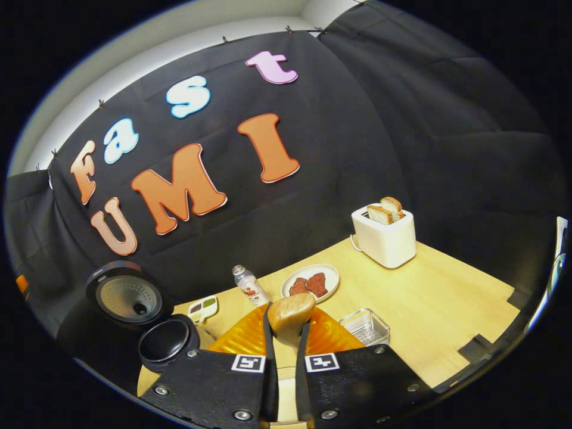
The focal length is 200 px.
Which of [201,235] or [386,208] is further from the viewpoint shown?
[201,235]

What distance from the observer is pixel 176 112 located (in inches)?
22.02

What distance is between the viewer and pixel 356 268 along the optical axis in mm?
561

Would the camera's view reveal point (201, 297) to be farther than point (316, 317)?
Yes

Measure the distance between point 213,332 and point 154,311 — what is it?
0.228 metres

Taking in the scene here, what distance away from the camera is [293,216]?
2.457 ft

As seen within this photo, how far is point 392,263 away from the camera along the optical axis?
0.453 metres

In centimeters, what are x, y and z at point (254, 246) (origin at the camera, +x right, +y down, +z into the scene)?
(-12.7, 15.0, 75.6)

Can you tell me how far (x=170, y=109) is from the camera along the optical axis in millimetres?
548

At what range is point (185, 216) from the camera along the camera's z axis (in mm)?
671

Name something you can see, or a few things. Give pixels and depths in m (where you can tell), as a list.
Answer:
- wooden spoon (290, 314): 0.100 m
- desk (436, 298)

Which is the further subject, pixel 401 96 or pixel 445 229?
pixel 445 229

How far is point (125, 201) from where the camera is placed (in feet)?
1.989

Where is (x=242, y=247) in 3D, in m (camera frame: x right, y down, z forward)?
(-0.176, 0.153, 0.750)

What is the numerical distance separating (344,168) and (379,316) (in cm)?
61.6

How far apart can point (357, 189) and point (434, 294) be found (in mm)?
565

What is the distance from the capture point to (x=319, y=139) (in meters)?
0.688

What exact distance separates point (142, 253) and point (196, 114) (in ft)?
2.380
